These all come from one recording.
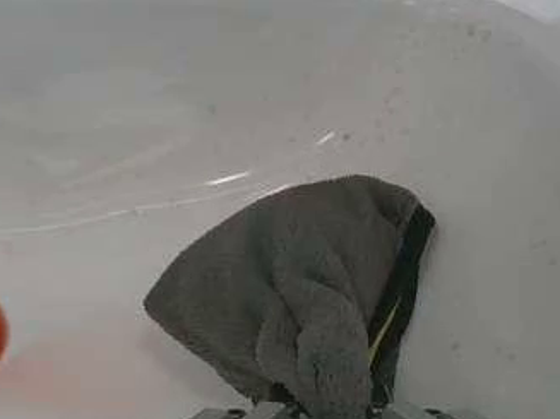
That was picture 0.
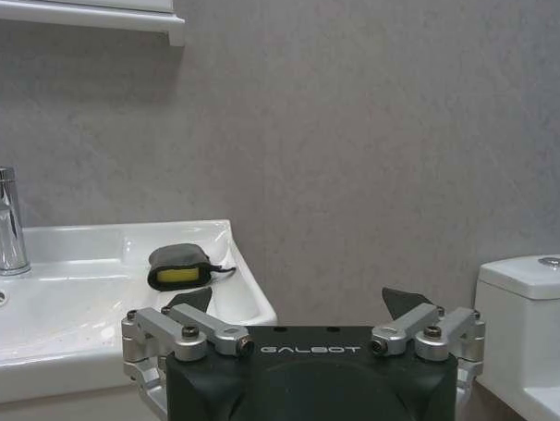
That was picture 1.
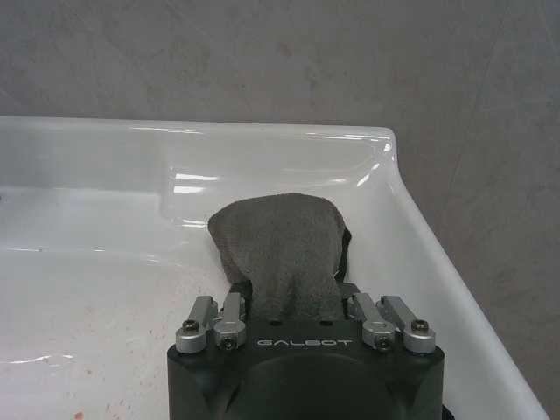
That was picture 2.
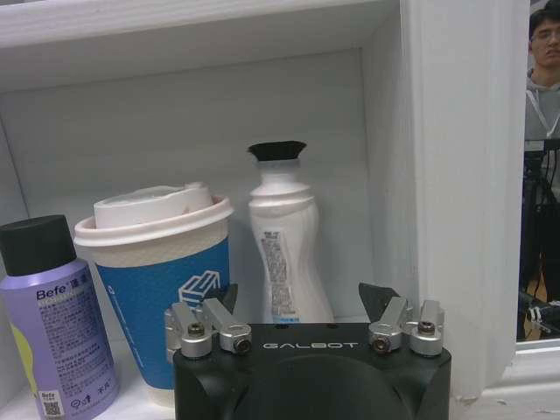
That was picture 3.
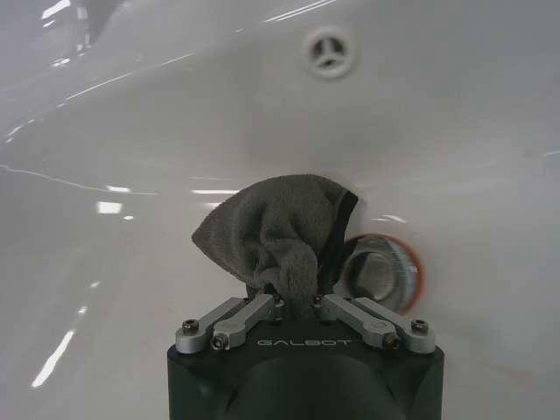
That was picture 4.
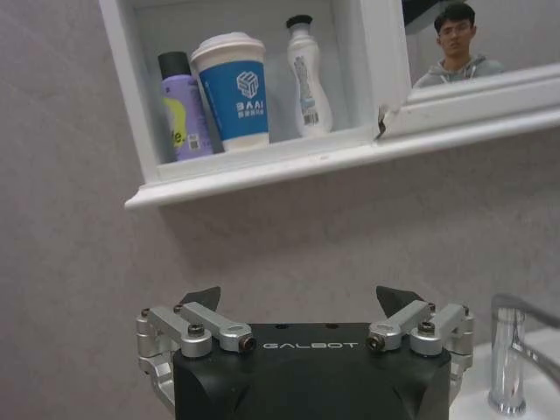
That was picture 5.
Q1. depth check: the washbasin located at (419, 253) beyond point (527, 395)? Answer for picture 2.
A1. Yes

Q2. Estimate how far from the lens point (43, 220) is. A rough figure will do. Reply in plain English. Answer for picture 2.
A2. Its depth is about 31cm.

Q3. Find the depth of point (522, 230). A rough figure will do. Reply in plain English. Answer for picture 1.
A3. Roughly 102cm.

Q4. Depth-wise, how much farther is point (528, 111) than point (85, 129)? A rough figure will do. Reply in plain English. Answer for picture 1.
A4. 26cm behind.

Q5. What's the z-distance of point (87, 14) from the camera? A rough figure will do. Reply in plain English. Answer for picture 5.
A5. Somewhere near 45cm.

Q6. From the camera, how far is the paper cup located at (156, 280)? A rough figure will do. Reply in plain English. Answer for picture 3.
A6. I'd estimate 18cm.

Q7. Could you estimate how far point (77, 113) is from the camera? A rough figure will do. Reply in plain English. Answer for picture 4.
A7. 25cm or so.

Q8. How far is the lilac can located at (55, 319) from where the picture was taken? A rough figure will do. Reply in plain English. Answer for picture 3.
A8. Roughly 19cm.

